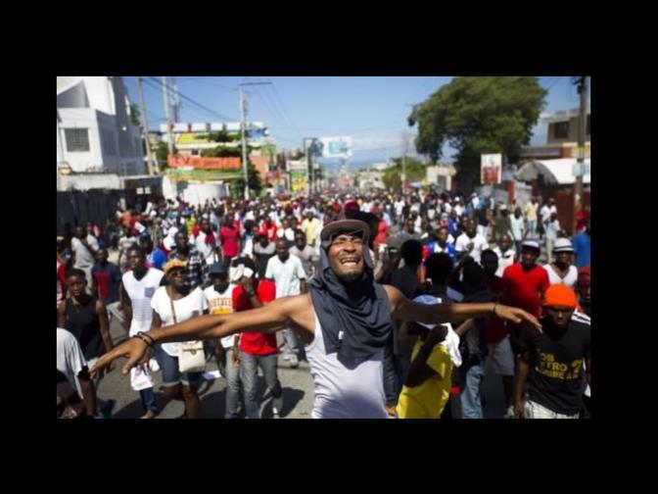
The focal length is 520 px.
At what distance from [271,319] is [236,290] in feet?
8.54

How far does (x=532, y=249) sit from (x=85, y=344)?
441 cm

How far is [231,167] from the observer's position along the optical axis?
39701 millimetres

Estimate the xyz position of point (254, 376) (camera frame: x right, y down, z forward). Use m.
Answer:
(-0.67, 1.16, 4.68)

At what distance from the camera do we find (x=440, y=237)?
26.9 ft

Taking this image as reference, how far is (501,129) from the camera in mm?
37045

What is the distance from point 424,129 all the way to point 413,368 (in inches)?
1576

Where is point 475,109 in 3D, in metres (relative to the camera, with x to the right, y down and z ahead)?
(10.38, -9.75, 37.34)

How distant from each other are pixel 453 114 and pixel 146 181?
879 inches

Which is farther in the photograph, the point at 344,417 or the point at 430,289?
the point at 430,289

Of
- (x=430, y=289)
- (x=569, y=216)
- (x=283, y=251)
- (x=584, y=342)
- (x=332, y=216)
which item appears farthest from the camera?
(x=569, y=216)

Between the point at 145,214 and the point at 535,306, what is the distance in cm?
1783

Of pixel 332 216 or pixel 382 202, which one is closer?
pixel 332 216

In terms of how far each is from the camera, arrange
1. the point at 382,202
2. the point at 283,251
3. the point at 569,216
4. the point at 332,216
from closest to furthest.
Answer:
the point at 283,251
the point at 332,216
the point at 569,216
the point at 382,202

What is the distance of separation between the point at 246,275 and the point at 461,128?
3705 cm

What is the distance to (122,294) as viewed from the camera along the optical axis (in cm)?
623

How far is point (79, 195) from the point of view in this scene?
21138 millimetres

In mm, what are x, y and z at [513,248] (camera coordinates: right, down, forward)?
(3458, 28, 9875)

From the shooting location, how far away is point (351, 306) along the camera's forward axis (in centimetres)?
256

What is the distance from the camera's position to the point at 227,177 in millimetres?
40103

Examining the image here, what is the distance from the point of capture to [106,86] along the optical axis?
3561cm

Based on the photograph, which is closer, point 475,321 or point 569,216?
point 475,321

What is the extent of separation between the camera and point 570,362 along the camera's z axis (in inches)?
137
